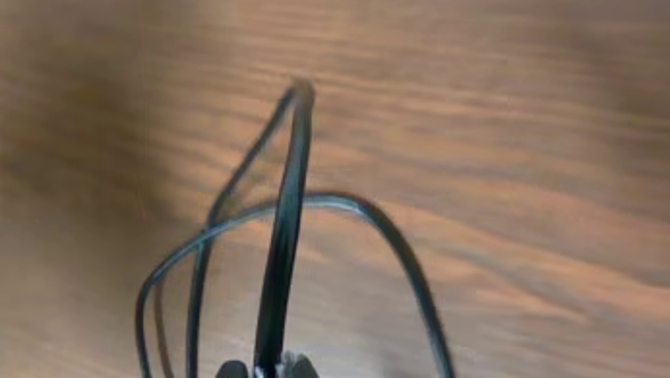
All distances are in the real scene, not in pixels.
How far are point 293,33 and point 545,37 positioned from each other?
11.8 cm

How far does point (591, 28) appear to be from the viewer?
286 millimetres

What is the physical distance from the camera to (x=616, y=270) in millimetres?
263

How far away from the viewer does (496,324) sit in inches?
10.59

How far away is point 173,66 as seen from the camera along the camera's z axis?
33.5 cm

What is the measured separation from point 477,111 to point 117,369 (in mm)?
214

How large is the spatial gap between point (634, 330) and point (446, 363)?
0.072m

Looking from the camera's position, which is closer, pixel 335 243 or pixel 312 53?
pixel 335 243

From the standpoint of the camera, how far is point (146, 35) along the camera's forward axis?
344mm

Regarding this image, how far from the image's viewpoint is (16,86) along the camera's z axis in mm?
360

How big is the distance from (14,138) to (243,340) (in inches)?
7.39

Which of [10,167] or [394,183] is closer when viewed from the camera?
[394,183]

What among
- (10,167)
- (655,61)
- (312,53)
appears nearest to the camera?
(655,61)

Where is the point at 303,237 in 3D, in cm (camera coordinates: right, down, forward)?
(-1.6, 2.3, 29.7)

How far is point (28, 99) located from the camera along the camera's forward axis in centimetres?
35.6

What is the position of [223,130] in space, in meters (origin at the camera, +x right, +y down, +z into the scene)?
(-0.058, -0.030, 0.319)

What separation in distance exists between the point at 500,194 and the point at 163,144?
169 millimetres

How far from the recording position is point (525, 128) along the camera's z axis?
0.283 m

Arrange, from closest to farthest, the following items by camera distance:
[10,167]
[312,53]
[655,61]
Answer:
[655,61] → [312,53] → [10,167]

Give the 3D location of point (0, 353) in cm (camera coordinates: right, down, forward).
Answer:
(-18.4, 9.1, 32.5)

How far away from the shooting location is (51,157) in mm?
343

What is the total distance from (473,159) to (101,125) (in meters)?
0.199

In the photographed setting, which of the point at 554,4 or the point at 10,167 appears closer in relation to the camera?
the point at 554,4
